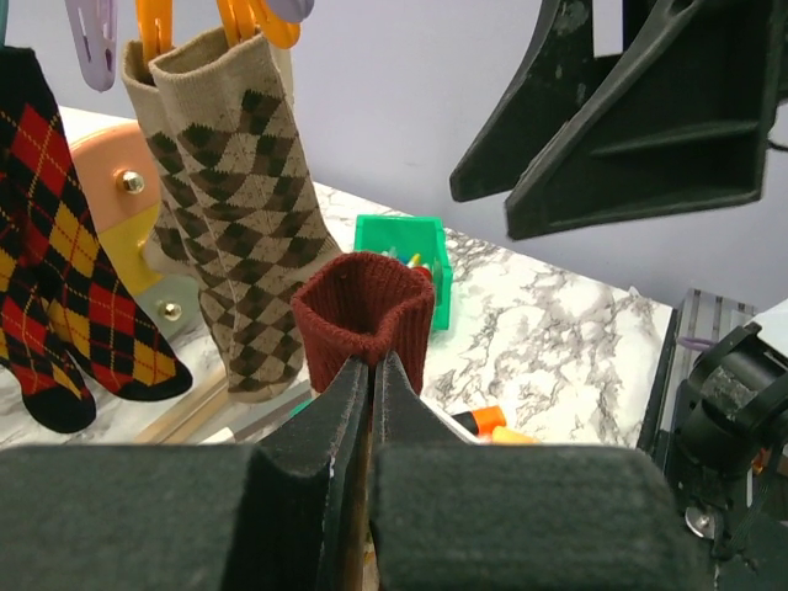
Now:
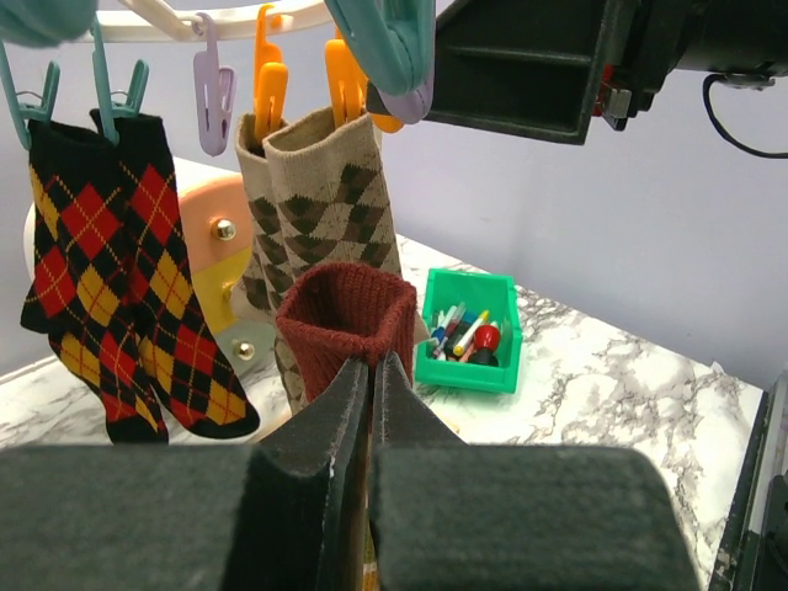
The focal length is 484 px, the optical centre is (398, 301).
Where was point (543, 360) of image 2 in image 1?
[475, 297]
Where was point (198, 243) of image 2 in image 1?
[102, 197]
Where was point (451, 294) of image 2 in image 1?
[380, 240]
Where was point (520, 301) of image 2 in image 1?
[450, 242]
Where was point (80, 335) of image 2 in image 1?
out of view
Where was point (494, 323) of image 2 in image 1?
[425, 265]
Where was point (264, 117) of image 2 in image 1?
[151, 44]
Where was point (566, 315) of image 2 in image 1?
[495, 253]
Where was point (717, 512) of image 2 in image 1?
[634, 418]
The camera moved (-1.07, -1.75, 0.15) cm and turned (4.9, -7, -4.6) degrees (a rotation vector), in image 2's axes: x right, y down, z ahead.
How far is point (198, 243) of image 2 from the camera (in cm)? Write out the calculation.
Match in image 1: (102, 197)
Lens distortion: small
With the camera's turn undone = (102, 197) rotated by (-4.9, 7, 4.6) degrees = (189, 225)
Parallax in y = 225 - 243 = -18 px
Pixels from centre = 225 - 301 = -76 px
Depth = (focal length × move down - pixels from centre × move ahead) / parallax = (484 × (-1.75) - (-76) × 0.15) / (-18) = (-847 - (-11.4)) / (-18) = -835.6 / (-18) = 46.4 cm
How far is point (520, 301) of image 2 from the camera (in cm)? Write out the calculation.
Match in image 1: (450, 242)
Lens distortion: small
With the camera's turn undone = (450, 242) rotated by (-4.9, 7, 4.6) degrees = (513, 290)
Parallax in y = 290 - 301 = -11 px
Pixels from centre = 290 - 301 = -11 px
Depth = (focal length × move down - pixels from centre × move ahead) / parallax = (484 × (-1.75) - (-11) × 0.15) / (-11) = (-847 - (-1.65)) / (-11) = -845.35 / (-11) = 76.9 cm
